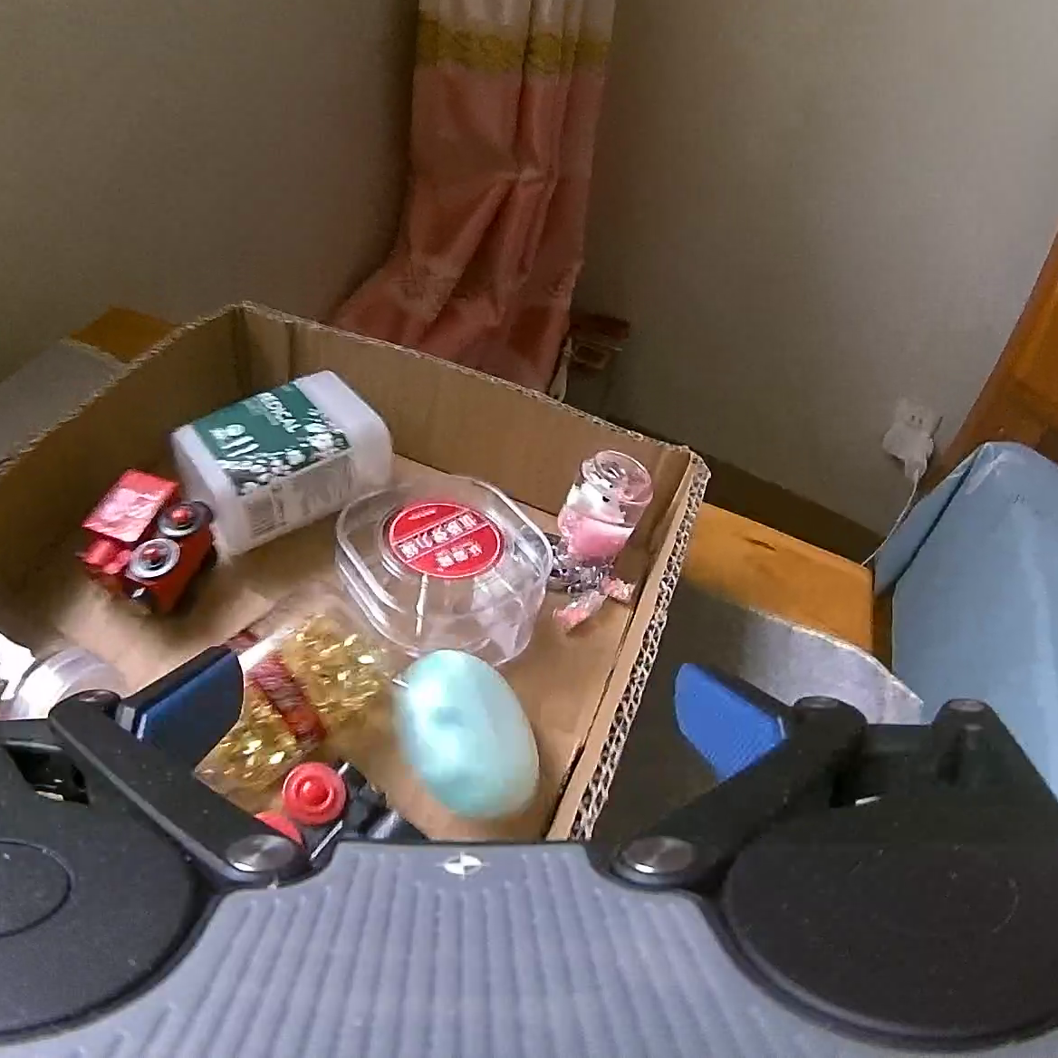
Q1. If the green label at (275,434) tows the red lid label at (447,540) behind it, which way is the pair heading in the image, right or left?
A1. left

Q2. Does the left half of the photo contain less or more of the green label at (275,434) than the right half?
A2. more

